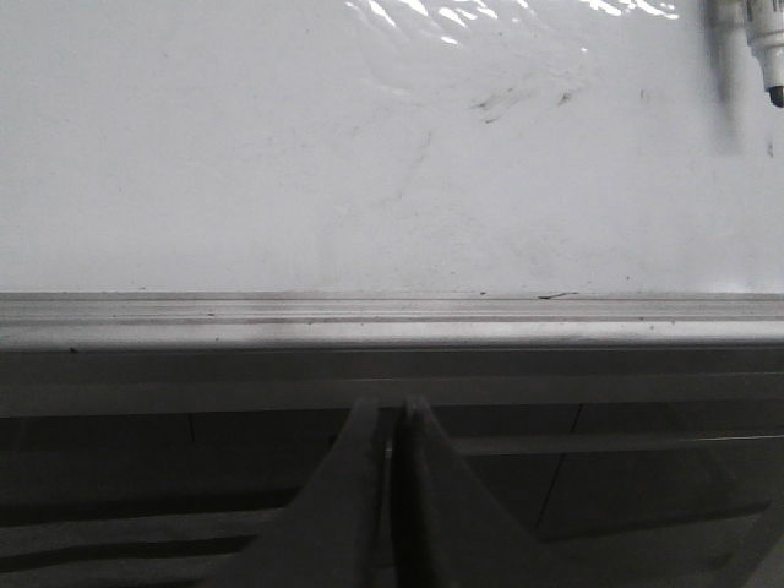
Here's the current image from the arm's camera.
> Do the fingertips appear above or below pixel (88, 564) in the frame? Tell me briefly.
In the frame, the fingertips are above pixel (88, 564).
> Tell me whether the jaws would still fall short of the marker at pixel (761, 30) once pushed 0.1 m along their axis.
Yes
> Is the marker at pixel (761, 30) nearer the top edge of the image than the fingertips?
Yes.
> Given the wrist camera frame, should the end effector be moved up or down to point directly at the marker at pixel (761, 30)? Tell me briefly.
Shift up, then it points at the marker at pixel (761, 30).
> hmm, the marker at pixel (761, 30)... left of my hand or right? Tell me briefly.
The marker at pixel (761, 30)? right.
